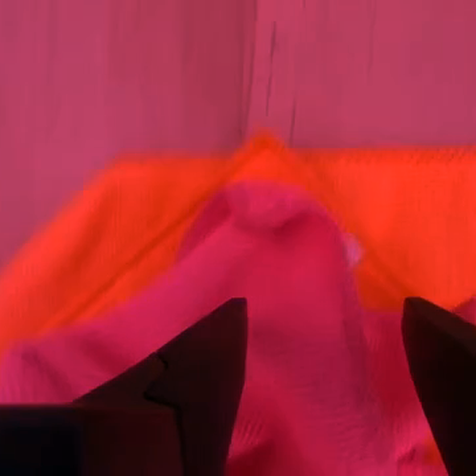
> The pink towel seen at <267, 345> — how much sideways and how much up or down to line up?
left: 0.017 metres, down: 0.009 metres
